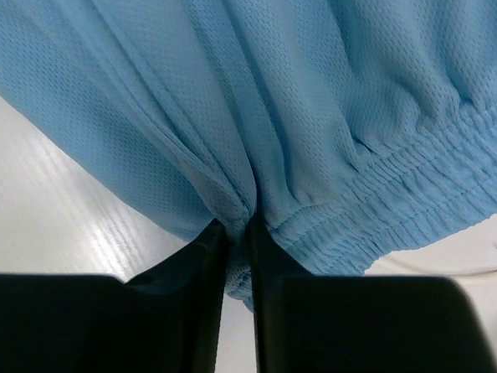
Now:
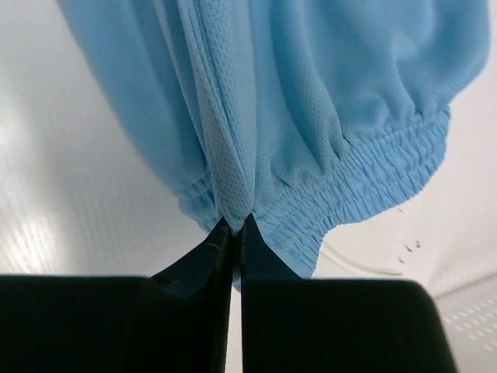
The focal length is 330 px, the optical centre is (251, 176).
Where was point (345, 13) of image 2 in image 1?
out of view
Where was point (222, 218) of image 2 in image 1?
on the gripper
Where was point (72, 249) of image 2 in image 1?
hidden
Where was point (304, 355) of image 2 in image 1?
on the gripper
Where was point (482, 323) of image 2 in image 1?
out of view
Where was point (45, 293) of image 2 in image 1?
on the gripper
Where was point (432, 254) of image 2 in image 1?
out of view
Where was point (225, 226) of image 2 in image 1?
on the gripper
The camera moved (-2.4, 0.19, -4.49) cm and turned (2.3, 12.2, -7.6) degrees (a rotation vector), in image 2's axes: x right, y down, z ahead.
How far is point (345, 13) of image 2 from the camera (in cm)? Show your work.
In image 1: out of view, so can't triangulate
Estimated depth ≈ 17.9 cm
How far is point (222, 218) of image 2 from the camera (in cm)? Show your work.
In image 1: it moves with the camera, so can't triangulate
Estimated depth ≈ 13.3 cm
